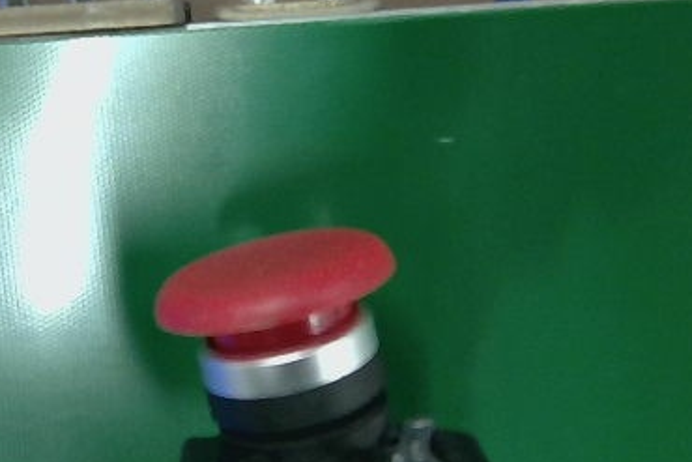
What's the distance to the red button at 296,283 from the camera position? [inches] 5.6 in.
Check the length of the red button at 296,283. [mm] 43 mm.
